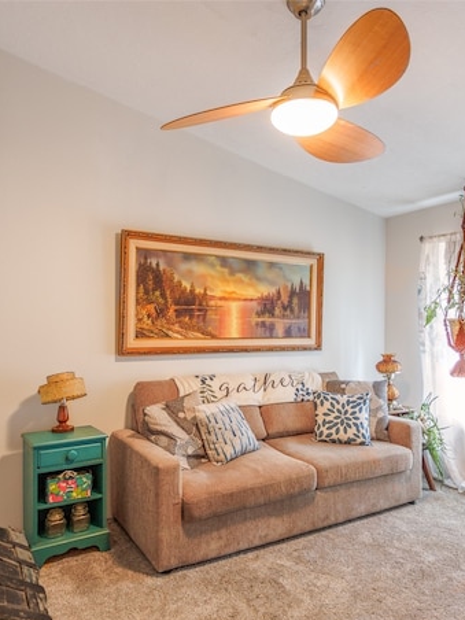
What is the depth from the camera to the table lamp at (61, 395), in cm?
265.0
